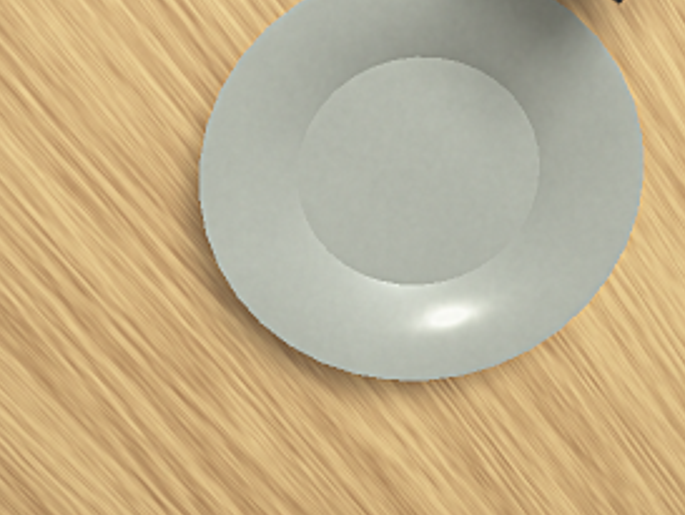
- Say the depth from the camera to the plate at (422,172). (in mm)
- The plate at (422,172) sits 392 mm from the camera.
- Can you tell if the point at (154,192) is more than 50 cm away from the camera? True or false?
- False
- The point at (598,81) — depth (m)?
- The point at (598,81) is at a depth of 0.371 m.
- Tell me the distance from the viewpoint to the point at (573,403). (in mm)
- The range from the camera to the point at (573,403) is 440 mm.
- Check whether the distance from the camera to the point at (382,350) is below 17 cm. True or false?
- False
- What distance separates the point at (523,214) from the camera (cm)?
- From the viewpoint of this photo, the point at (523,214) is 40.1 cm away.
